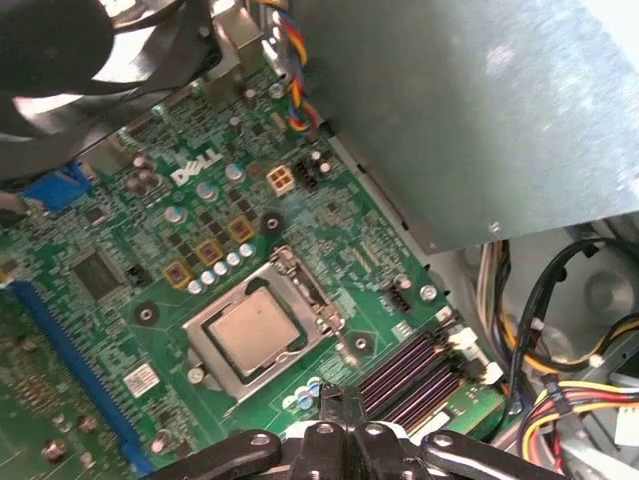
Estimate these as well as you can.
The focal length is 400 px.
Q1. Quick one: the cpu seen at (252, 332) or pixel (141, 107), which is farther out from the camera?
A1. the cpu seen at (252, 332)

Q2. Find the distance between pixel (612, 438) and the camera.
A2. about 21.0 centimeters

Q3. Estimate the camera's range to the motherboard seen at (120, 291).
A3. about 19.1 centimeters

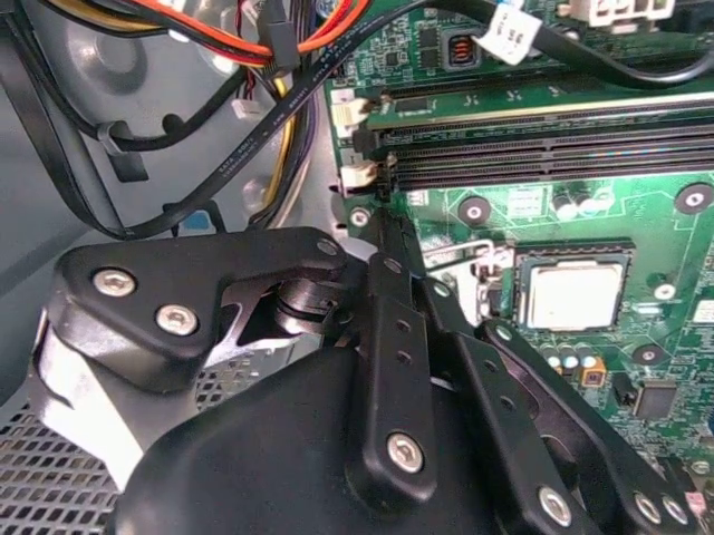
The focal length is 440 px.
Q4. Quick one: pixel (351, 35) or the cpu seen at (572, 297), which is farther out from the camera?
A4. the cpu seen at (572, 297)

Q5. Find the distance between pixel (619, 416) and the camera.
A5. about 21.7 centimeters

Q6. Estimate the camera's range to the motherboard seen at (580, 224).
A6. about 16.5 centimeters

